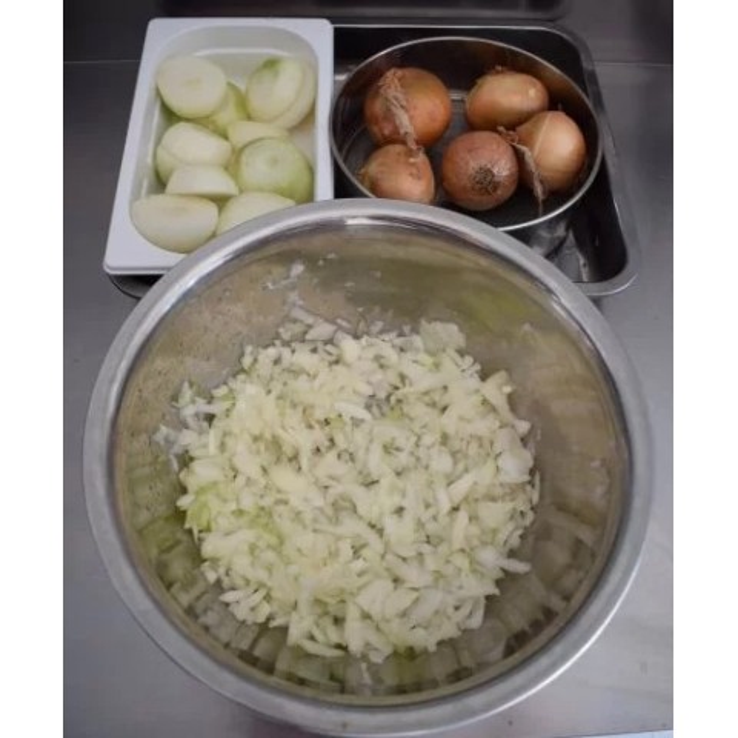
**Question:** With the gripper opened to 23 centimeters, will the rectangular metal tray at (595, 212) fit between the fingers? Write 1 for yes and 0 for no.
**Answer:** 0

**Question:** With the gripper opened to 20 centimeters, will the diced onion pile fit between the fingers? Write 1 for yes and 0 for no.
**Answer:** 0

**Question:** With the gripper opened to 20 centimeters, will the whole brown onion at (551, 152) fit between the fingers? Write 1 for yes and 0 for no.
**Answer:** 1

**Question:** I want to know how far the whole brown onion at (551, 152) is from the camera. Give it in cm.
**Answer:** Close to 110.1 centimeters.

**Question:** I'd like the real length of the stainless steel bowl at (460, 80), please. Give it in cm.
**Answer:** close to 25.1 centimeters

**Question:** Figure out the length of the white onion at (176, 220). Give it in cm.
**Answer:** Looks like 7.3 centimeters.

**Question:** Please report the distance between the lens and the diced onion pile. Give it in cm.
**Answer:** It's about 96.1 centimeters away.

